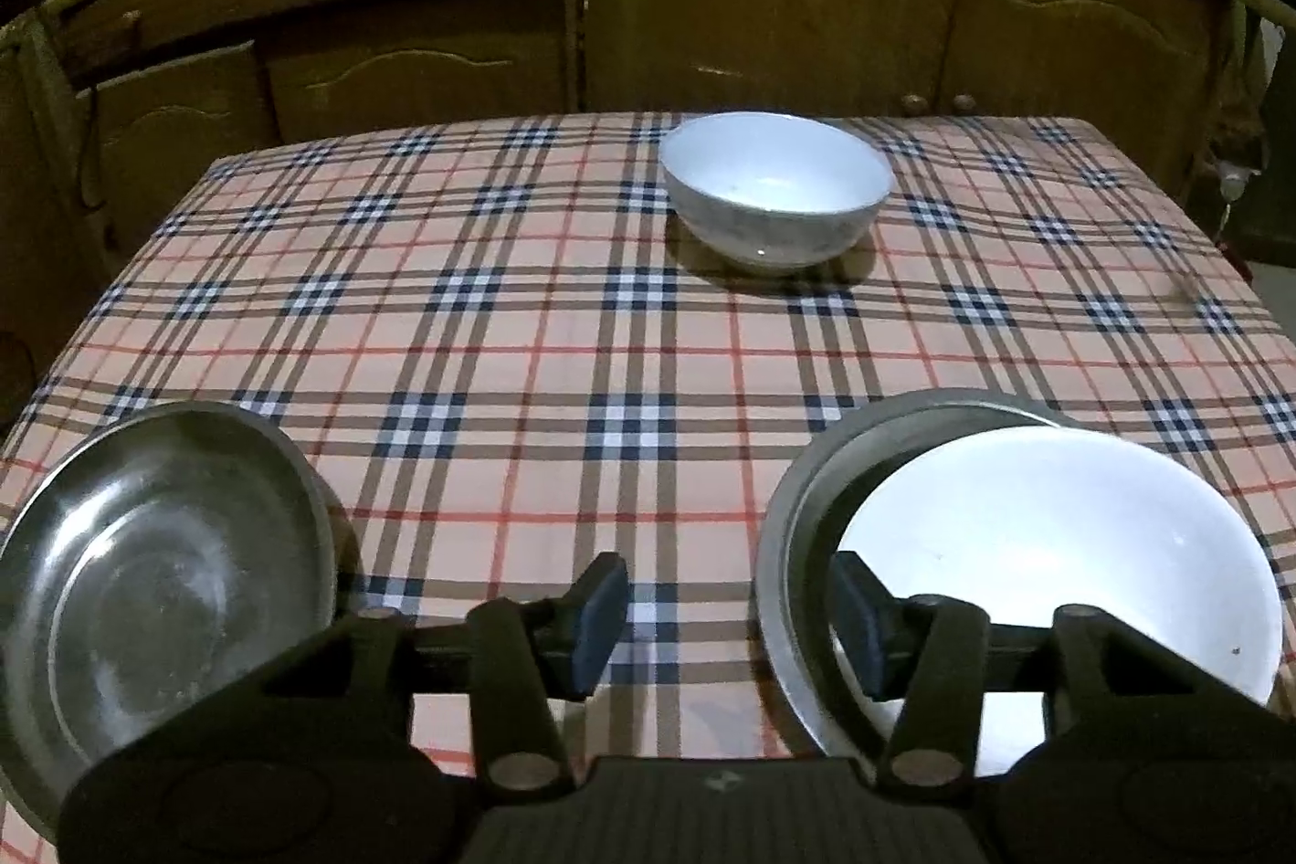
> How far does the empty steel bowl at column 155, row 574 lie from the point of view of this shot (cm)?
That's 19.7cm.
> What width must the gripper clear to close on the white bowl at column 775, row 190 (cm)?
I'd say 10.2cm.
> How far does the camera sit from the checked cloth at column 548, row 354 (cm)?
Roughly 30.0cm from the viewpoint.
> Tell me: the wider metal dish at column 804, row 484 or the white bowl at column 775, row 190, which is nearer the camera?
Going with the wider metal dish.
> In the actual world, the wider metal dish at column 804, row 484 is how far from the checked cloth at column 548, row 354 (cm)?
My estimate is 13.7cm.
